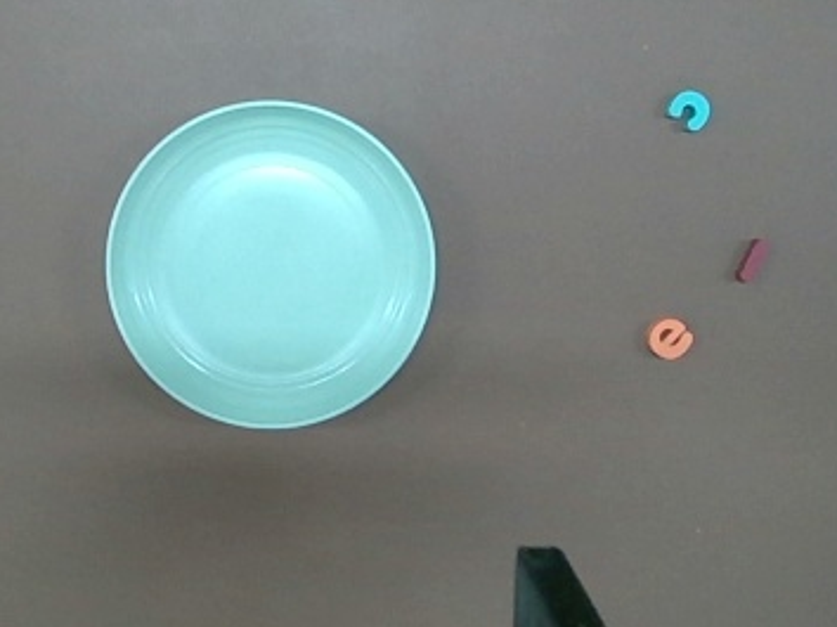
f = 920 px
**How much does the wrist need to advance for the fingertips to be even with the green plate at (268,233)?**
Still 40 cm.

**Is the gripper lined up with the green plate at (268,233) to within 1 cm? (Y/N)**
N

